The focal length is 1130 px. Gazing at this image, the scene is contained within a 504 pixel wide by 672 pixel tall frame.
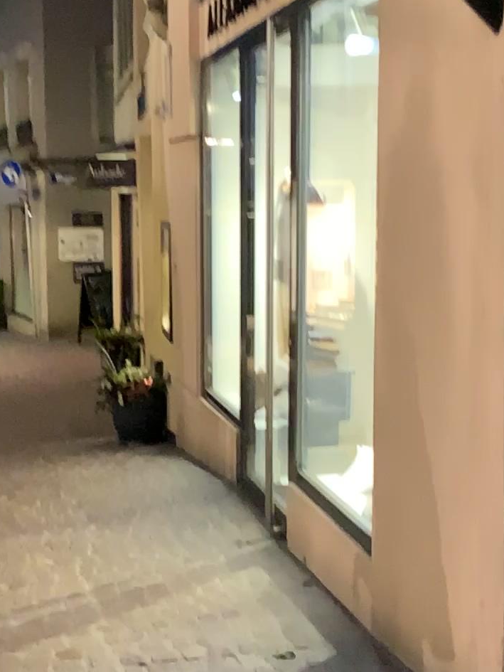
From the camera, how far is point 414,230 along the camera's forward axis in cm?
342

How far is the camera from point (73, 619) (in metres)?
4.28

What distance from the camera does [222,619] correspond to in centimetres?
426

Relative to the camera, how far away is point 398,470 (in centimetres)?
359

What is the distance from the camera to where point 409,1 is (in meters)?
3.34

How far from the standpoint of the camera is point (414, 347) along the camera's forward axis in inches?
137

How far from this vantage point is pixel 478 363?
126 inches

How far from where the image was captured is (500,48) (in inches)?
114

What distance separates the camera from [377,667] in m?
3.72
